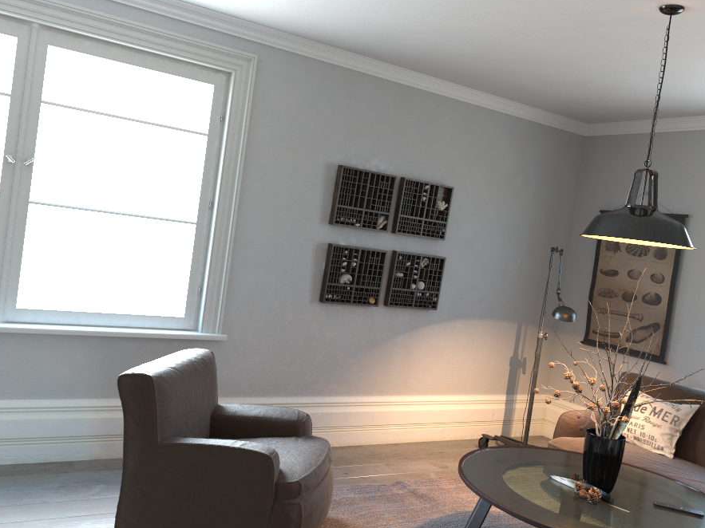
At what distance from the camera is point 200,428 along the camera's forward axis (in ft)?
11.6

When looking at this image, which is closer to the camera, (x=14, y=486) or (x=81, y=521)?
(x=81, y=521)

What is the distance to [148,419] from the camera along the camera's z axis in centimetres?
311

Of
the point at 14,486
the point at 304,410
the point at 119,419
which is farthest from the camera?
the point at 304,410

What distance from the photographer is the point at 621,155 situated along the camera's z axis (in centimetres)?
586

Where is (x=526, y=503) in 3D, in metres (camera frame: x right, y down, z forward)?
(0.74, 1.02, 3.02)

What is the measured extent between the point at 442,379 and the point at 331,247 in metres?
1.54

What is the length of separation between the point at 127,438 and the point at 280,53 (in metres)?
2.63

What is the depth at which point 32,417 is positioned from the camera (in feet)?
13.0

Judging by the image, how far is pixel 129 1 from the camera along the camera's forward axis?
158 inches

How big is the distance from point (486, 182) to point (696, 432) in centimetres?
235

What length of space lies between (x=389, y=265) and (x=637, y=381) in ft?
7.65

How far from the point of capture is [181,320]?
4.45m

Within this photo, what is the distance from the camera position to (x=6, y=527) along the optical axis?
319 cm

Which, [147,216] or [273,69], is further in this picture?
[273,69]

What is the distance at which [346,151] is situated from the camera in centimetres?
491

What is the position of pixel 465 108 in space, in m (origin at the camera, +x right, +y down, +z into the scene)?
(0.87, -1.20, 5.44)

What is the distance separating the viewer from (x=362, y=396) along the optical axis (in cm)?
521

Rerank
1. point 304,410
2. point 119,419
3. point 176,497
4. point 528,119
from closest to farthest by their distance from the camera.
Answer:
point 176,497, point 119,419, point 304,410, point 528,119

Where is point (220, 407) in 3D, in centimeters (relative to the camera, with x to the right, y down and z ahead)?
(-71, 77, 380)

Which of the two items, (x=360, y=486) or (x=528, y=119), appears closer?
(x=360, y=486)

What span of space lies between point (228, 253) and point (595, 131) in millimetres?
3442

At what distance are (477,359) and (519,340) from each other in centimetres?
48
